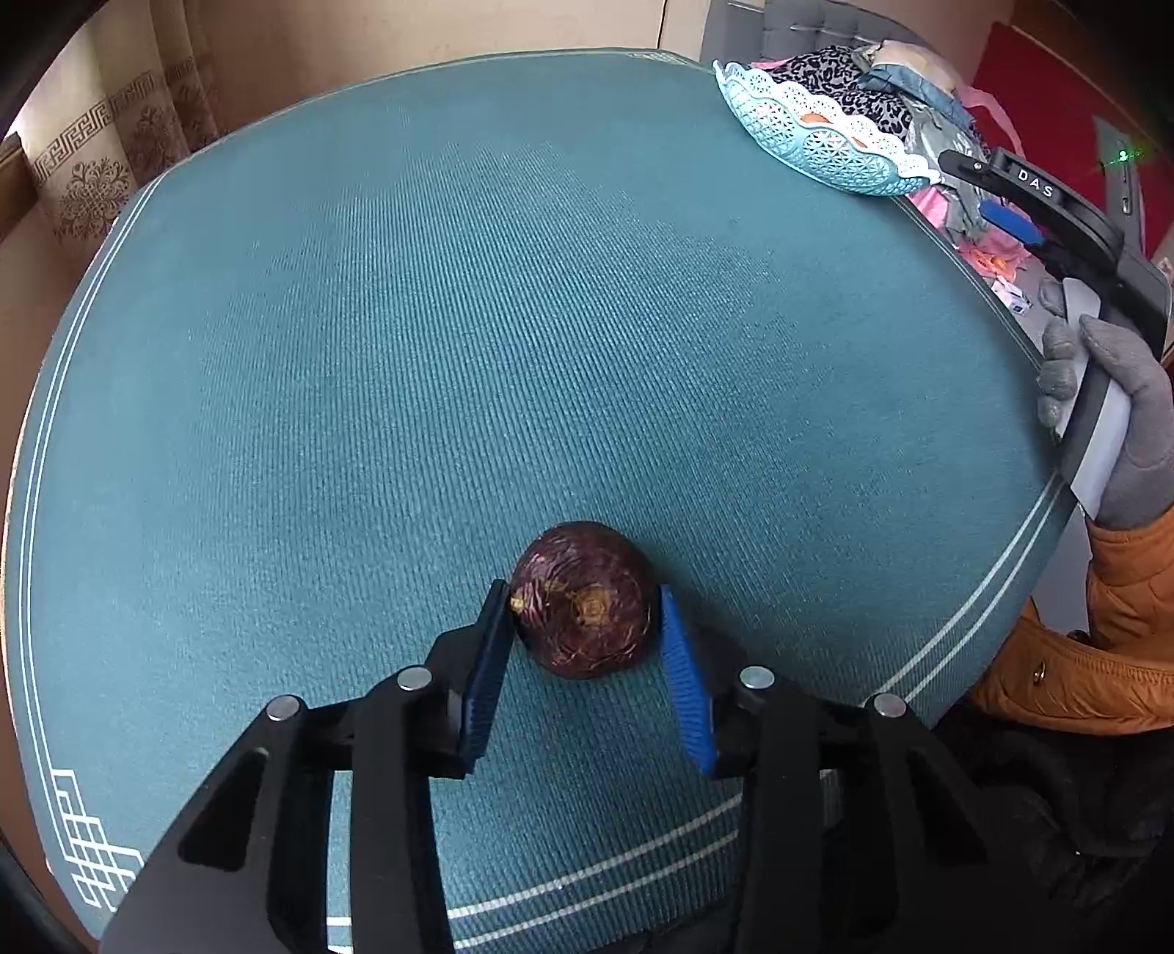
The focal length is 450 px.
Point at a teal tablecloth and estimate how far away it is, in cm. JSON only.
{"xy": [478, 330], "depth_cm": 15.6}
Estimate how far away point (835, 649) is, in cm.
12.7
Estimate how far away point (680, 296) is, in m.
0.176
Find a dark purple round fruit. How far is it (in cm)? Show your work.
Location: (582, 599)
Edge pixels: (585, 522), (585, 679)
Size in pixels = 679 − 522 = 157 px
Real size ≈ 4.2 cm
Distance from the camera = focal length × real size / size in pixels = 450 × 4.2 / 157 = 12.0 cm
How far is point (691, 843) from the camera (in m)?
0.101
